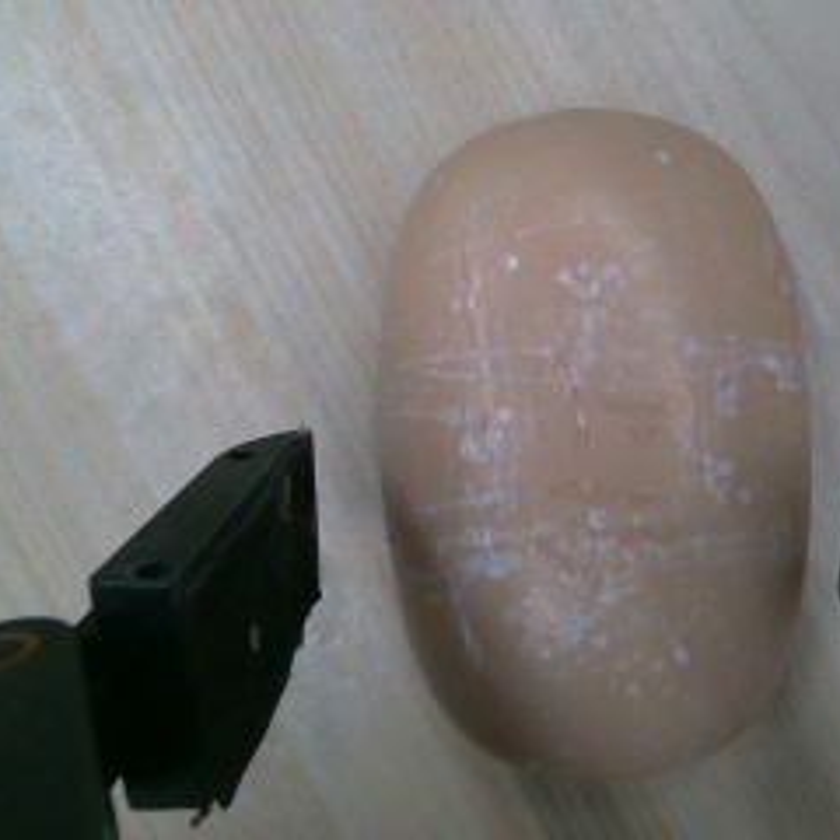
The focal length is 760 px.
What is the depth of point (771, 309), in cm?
9.6
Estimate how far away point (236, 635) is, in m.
0.072
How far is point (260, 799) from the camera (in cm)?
12.6
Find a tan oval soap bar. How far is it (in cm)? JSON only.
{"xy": [596, 439], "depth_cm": 9.3}
